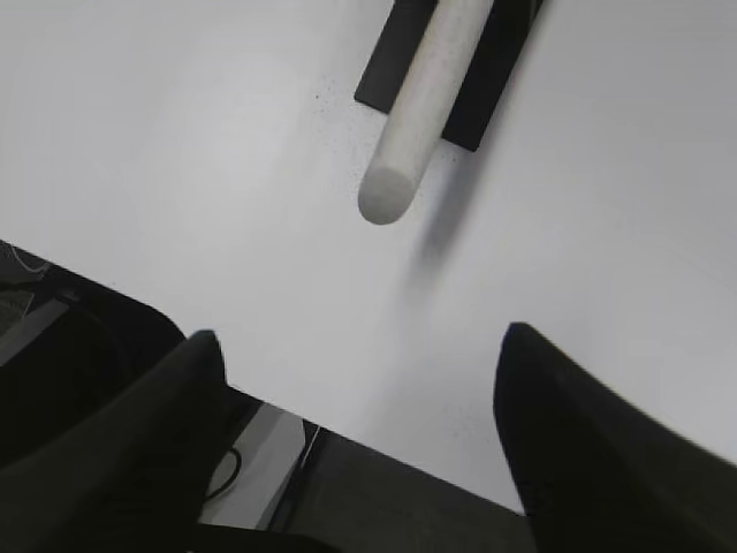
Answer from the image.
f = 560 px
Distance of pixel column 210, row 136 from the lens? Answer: 33.4 cm
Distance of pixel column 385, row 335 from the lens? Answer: 33.5 cm
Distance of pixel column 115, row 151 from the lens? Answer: 33.4 cm
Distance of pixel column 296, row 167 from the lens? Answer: 33.4 cm
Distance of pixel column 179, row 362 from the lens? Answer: 10.1 cm
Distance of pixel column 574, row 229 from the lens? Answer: 33.3 cm
